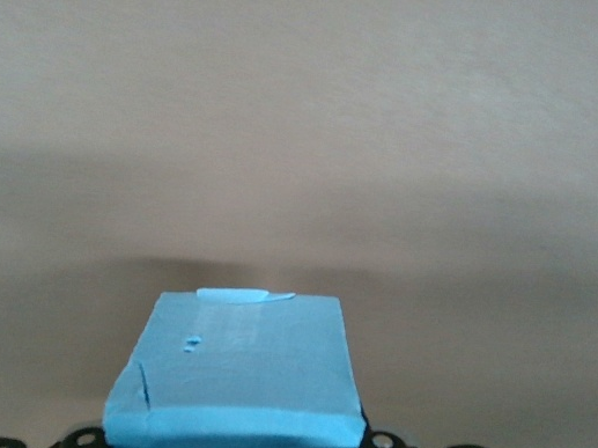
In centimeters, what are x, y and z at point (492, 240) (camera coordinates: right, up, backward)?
(9.5, -0.8, -22.6)

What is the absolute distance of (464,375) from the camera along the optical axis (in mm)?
245

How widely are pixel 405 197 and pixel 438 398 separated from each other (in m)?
0.116

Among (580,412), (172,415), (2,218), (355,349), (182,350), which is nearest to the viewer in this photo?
(172,415)

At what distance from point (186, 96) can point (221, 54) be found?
0.077 ft

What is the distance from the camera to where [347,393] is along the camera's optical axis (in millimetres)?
118

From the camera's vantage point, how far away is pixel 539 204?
22.4cm

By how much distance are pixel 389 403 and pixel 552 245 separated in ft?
0.385

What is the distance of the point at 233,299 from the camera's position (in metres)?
0.154

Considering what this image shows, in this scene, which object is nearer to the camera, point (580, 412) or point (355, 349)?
point (355, 349)

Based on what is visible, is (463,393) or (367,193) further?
(463,393)

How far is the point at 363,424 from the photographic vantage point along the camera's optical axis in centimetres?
11.2

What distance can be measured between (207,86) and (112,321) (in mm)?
121

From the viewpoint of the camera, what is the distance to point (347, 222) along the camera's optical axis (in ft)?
0.709

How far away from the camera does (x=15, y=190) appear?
0.197 m

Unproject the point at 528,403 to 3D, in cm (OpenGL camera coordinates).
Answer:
(13.0, -10.2, -25.5)

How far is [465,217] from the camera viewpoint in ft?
0.727

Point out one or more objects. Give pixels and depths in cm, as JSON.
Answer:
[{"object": "small matte sky-blue cube", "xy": [234, 384], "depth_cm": 11.7}]
